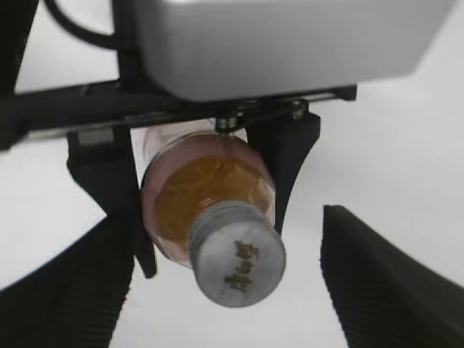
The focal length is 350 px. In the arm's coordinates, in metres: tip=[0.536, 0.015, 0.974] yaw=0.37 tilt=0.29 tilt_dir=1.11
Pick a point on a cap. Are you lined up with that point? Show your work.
Cap: at (237, 253)
Spot straight below the gripper: (230, 234)
Error right in the picture ≈ -0.002 m
Error up in the picture ≈ 0.002 m
Picture right, in the arm's axes = (cos(yaw), sin(yaw)) = (cos(0.37), sin(0.37)) = (0.932, 0.362)
Picture up, in the arm's axes = (-sin(yaw), cos(yaw)) = (-0.362, 0.932)
Move = error right · picture right + error up · picture up = -0.002 · (0.932, 0.362) + 0.002 · (-0.362, 0.932) = (-0.003, 0.001) m
Target = tip + move = (0.536, 0.015) + (-0.003, 0.001) = (0.533, 0.016) m
Length of the move = √((-0.003)² + 0.001²) = 0.003 m
Lined up (within 0.02 m)? 0.003 < 0.02, so yes
